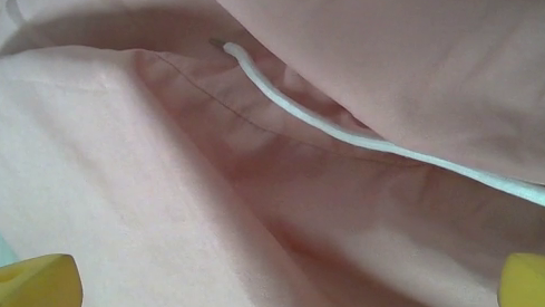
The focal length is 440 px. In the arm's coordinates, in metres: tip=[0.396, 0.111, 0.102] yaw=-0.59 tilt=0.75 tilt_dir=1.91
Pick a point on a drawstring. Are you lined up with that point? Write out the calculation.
Drawstring: pixel (377, 142)
Going straight down, the gripper lands at: (429, 199)
Gap right in the picture ≈ -0.013 m
Gap up in the picture ≈ 0.021 m
Picture right, in the arm's axes = (cos(yaw), sin(yaw)) = (cos(-0.59), sin(-0.59)) = (0.831, -0.556)
Picture up, in the arm's axes = (-sin(yaw), cos(yaw)) = (0.556, 0.831)
Move = gap right × picture right + gap up × picture up = -0.013 × (0.831, -0.556) + 0.021 × (0.556, 0.831) = (0.001, 0.025) m
Target = tip + move = (0.396, 0.111) + (0.001, 0.025) = (0.397, 0.136) m
Length of the move = √(0.001² + 0.025²) = 0.025 m
Lined up (within 0.02 m)? 0.025 ≥ 0.02, so no
